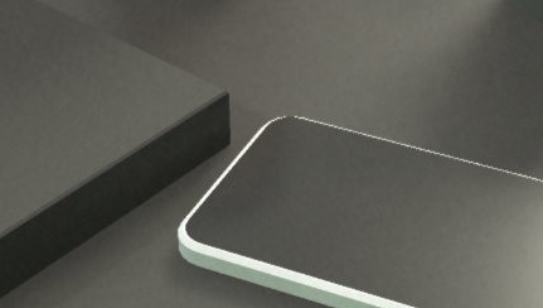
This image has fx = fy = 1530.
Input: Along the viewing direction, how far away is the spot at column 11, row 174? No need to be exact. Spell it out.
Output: Forty-three centimetres.
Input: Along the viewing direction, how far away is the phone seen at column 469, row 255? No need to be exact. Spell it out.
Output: Forty-two centimetres.
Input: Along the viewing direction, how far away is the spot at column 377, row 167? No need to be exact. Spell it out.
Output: Forty-five centimetres.
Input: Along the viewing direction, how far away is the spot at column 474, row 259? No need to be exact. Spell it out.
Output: Forty-two centimetres.
